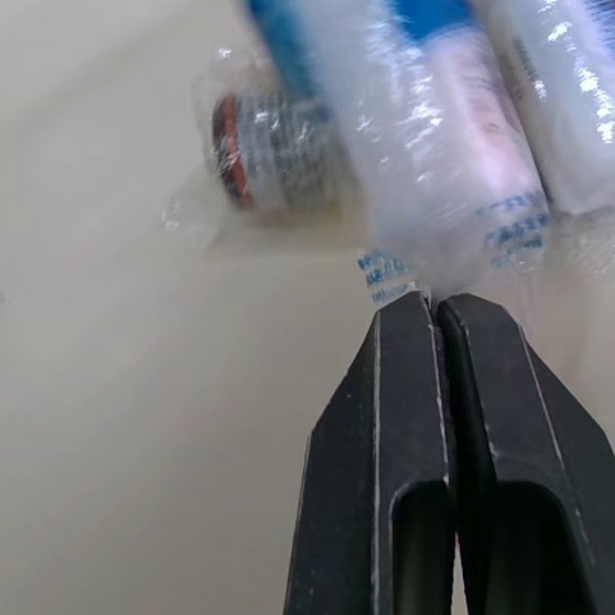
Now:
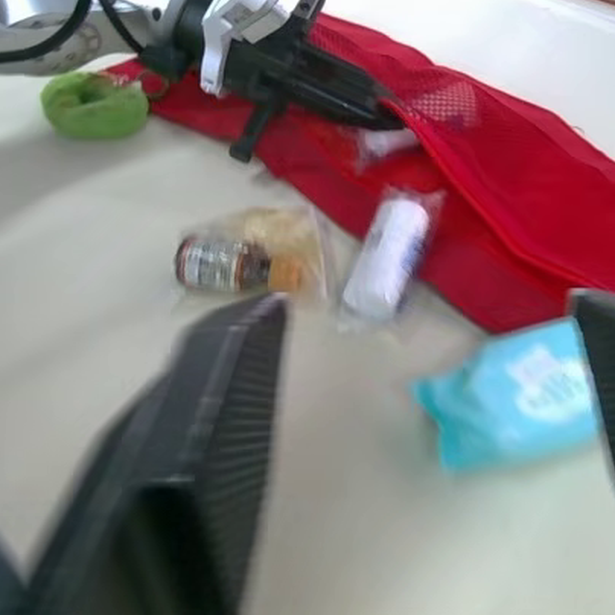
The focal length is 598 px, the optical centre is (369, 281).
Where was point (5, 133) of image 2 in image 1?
out of view
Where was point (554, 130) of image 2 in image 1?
out of view
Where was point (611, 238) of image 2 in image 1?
out of view
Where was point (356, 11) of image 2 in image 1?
out of view
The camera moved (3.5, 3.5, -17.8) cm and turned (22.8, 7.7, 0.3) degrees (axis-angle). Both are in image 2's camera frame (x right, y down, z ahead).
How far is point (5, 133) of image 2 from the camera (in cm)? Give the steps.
Same point in image 1: out of view, so can't triangulate
Depth ~ 37.6 cm
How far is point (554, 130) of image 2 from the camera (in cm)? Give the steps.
Same point in image 1: out of view, so can't triangulate
Depth ~ 37.4 cm
